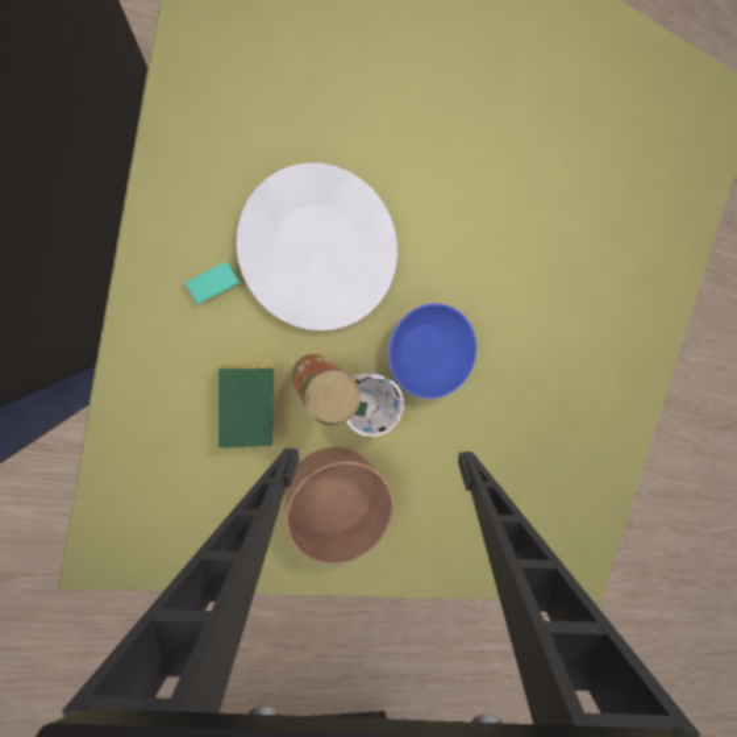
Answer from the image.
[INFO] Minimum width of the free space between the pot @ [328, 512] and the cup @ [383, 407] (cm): 3.3 centimetres
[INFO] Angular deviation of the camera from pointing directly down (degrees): 19 deg
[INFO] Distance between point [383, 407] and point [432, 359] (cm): 9.3 centimetres
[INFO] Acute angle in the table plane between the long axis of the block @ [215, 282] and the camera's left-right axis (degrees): 27 deg
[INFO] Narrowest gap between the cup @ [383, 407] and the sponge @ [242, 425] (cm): 7.7 centimetres
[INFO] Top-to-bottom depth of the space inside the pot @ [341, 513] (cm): 5.7 centimetres
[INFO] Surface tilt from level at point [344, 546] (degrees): 86 deg
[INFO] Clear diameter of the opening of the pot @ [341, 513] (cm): 12.4 centimetres
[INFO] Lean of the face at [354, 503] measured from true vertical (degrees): 90 deg
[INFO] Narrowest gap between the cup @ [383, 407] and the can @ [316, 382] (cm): 0.6 centimetres
